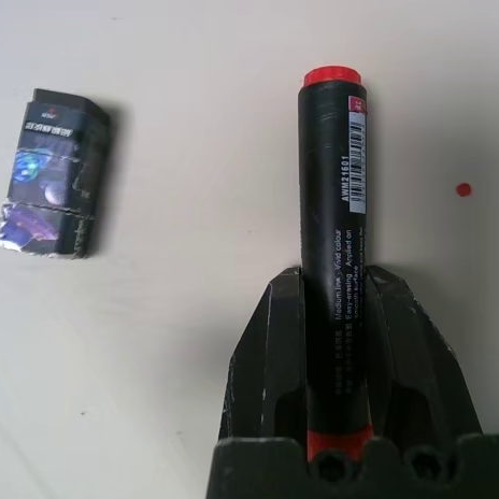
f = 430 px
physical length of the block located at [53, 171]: 4.2 centimetres
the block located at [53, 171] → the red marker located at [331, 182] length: 7.1 centimetres
